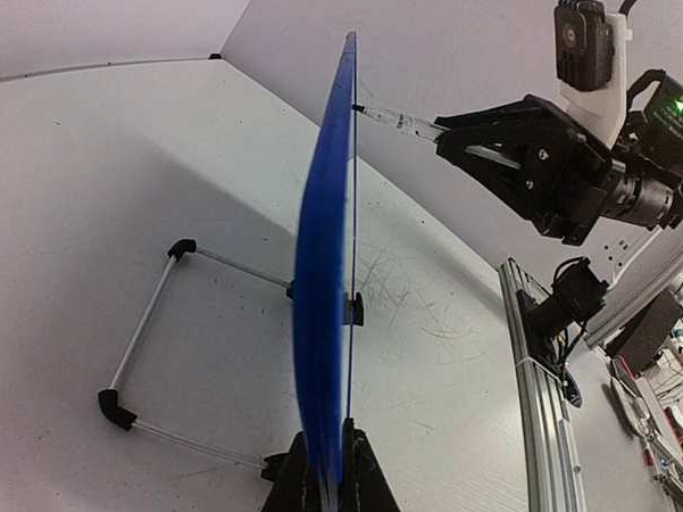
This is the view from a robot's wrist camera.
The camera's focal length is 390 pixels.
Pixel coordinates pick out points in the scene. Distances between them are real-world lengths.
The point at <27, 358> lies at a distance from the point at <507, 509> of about 0.397 m.
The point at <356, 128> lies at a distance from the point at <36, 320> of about 0.650 m.
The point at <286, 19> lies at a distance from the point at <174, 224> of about 0.569 m.
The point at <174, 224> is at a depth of 0.311 m.
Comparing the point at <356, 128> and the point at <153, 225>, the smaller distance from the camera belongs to the point at <153, 225>.
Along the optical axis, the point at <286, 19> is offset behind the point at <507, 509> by 0.379 m.
